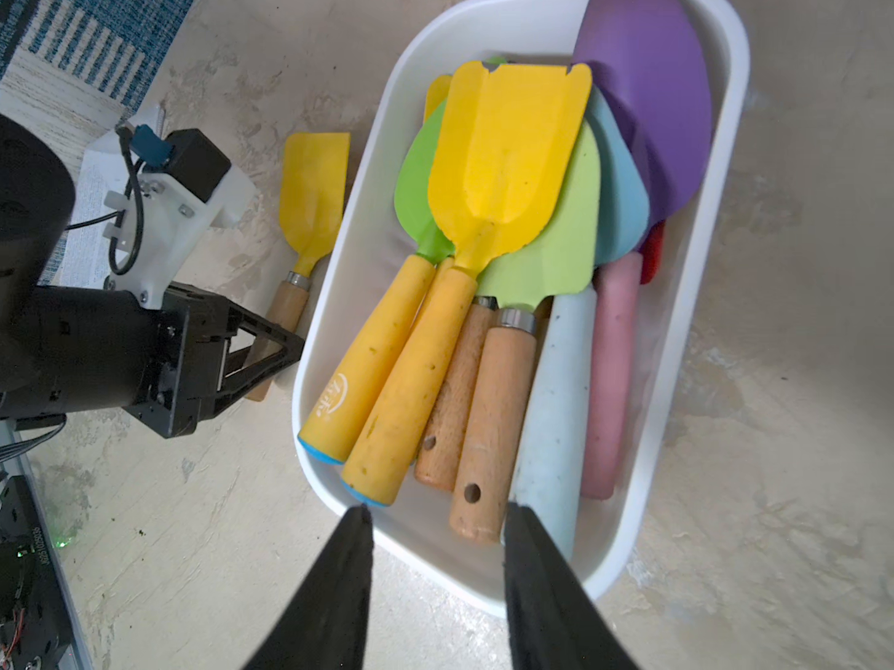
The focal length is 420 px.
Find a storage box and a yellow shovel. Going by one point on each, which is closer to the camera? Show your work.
Storage box: at (522, 26), depth ≈ 21.3 cm
Yellow shovel: at (316, 151), depth ≈ 31.5 cm
Depths: 21.3 < 31.5
Closer: storage box
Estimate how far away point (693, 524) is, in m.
0.183
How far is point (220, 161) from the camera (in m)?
0.239
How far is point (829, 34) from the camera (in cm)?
19.6
